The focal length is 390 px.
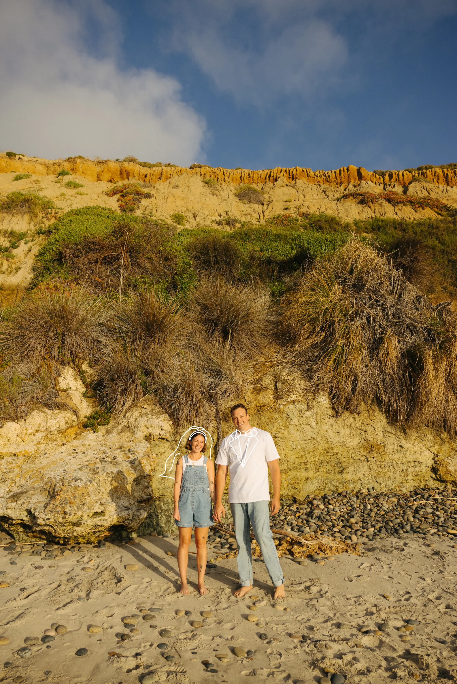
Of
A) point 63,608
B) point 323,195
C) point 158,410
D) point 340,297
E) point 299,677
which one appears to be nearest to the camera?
point 299,677

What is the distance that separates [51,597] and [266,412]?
407 cm

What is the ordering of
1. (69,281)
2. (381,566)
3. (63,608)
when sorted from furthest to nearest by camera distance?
(69,281)
(381,566)
(63,608)

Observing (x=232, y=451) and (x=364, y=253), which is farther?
(x=364, y=253)

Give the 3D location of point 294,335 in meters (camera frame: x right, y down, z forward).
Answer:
(1.31, -0.13, 7.82)

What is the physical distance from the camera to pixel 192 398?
632cm

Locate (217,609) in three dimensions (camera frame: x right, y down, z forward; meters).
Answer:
(-0.10, 2.41, 3.52)

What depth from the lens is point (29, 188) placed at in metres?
23.5

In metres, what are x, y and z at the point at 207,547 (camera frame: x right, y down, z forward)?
(-0.27, 2.69, 5.13)

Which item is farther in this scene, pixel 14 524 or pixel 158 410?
pixel 158 410

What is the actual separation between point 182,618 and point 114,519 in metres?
1.95

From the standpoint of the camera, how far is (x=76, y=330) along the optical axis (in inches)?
284

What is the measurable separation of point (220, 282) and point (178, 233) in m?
9.31

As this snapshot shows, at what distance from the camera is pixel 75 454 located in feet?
18.1

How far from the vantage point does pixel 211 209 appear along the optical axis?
23375 millimetres

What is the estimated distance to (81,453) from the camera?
557cm

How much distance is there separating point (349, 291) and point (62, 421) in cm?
597

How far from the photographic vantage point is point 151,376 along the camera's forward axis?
22.4 ft

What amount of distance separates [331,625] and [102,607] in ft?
6.55

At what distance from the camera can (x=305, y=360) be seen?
743 centimetres

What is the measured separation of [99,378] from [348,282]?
5.46 meters

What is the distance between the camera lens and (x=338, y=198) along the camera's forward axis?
26.0 m

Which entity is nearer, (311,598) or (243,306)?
(311,598)
